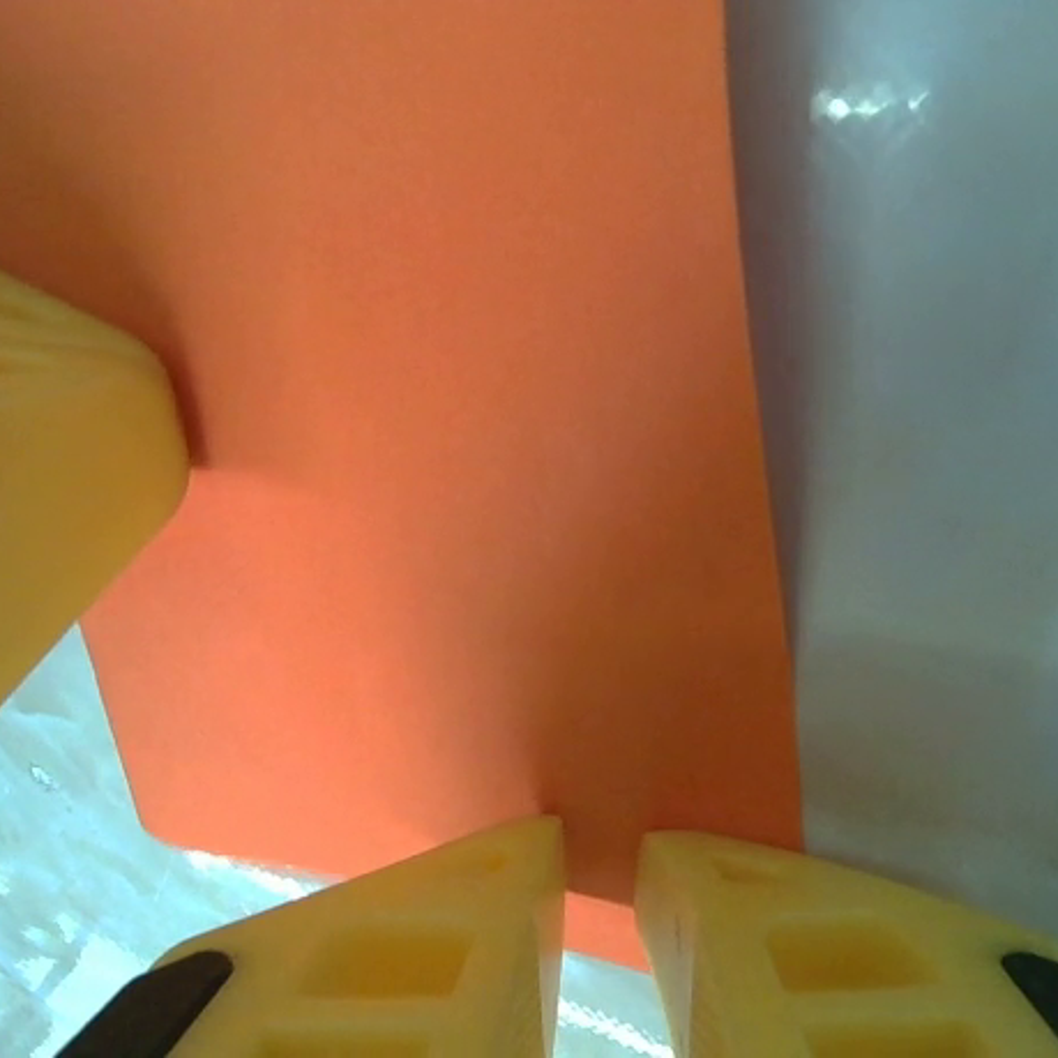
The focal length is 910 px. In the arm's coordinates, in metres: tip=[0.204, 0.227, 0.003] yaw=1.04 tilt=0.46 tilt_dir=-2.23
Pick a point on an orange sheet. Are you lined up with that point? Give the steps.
Orange sheet: at (402, 199)
Where the gripper would land: (622, 857)
Gap right in the image ≈ -0.015 m
Gap up in the image ≈ 0.064 m
Image right, in the arm's axes = (cos(yaw), sin(yaw)) = (cos(1.04), sin(1.04)) = (0.506, 0.862)
Image up, in the arm's axes = (-sin(yaw), cos(yaw)) = (-0.862, 0.506)
Move = gap right · image right + gap up · image up = -0.015 · (0.506, 0.862) + 0.064 · (-0.862, 0.506) = (-0.063, 0.019) m
Target = tip + move = (0.204, 0.227) + (-0.063, 0.019) = (0.141, 0.246) m
Distance to move = √((-0.063)² + 0.019²) = 0.066 m
Lined up (within 0.02 m)? 0.066 ≥ 0.02, so no
